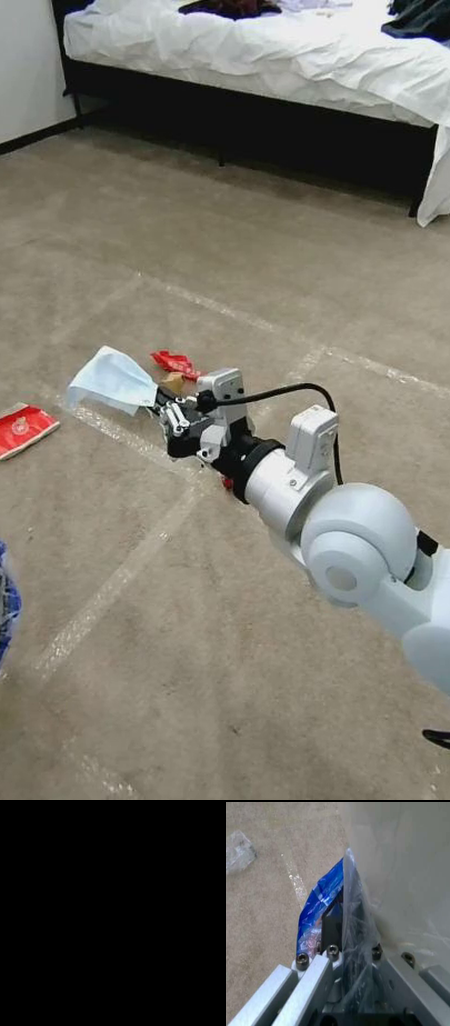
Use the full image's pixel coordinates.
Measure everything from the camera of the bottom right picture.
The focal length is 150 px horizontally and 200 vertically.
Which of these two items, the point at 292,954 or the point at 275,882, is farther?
the point at 275,882

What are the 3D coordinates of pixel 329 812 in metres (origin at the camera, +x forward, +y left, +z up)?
(0.791, 0.044, 0.398)

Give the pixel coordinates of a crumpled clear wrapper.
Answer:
(234, 851)

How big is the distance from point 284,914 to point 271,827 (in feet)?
1.115

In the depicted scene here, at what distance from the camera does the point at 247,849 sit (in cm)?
51.8

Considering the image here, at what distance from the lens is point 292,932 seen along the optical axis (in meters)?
0.480

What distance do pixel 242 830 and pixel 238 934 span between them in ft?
1.174

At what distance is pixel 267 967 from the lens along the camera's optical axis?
42.0 centimetres

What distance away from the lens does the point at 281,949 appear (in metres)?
0.451

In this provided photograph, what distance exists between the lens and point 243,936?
0.436 meters

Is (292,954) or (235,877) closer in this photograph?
(292,954)

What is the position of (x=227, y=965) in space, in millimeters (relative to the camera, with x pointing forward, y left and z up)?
(396, 299, -104)

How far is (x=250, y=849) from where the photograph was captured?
20.81 inches

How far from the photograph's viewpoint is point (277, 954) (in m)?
0.442

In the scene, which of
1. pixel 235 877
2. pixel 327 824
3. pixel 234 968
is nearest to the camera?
pixel 234 968

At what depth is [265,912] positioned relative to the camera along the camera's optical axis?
0.485m

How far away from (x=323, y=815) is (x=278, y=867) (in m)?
0.345

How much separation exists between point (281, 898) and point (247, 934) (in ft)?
0.461
